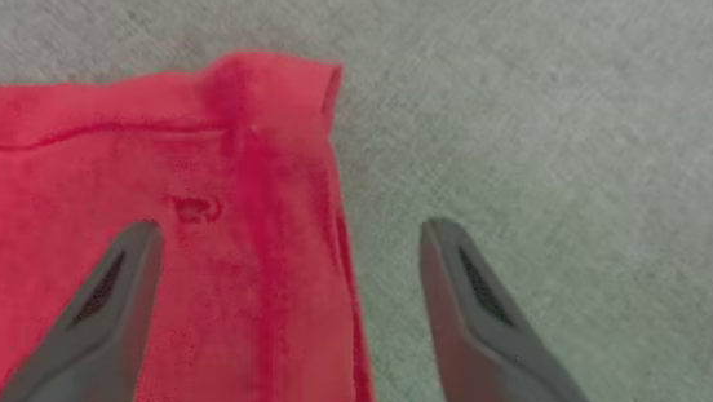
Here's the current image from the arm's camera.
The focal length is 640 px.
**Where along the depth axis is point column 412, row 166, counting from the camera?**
About 0.140 m.

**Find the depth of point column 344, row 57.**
About 0.139 m.

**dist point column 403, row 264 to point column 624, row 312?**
About 0.050 m.

